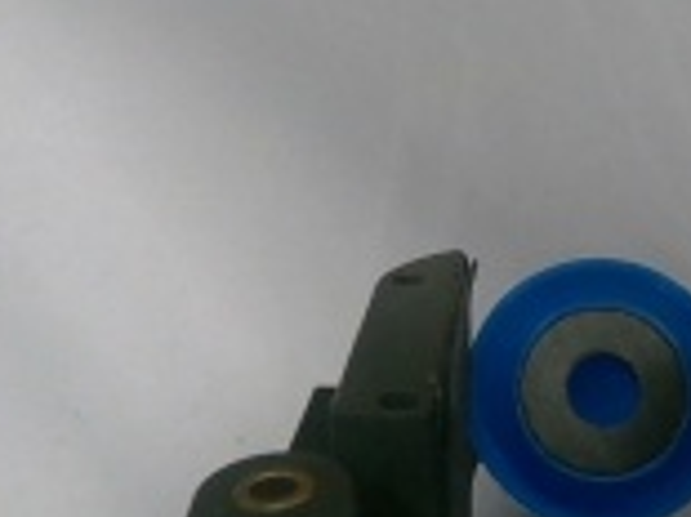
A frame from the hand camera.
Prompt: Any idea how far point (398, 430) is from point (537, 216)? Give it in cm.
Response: Estimated: 7.9 cm.

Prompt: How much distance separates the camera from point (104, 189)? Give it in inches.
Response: 6.2 in from the camera.

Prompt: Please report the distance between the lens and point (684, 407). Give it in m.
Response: Looks like 0.084 m.

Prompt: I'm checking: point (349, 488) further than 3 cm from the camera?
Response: Yes

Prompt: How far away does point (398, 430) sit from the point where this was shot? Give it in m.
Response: It's about 0.071 m away.

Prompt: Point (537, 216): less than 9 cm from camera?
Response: No

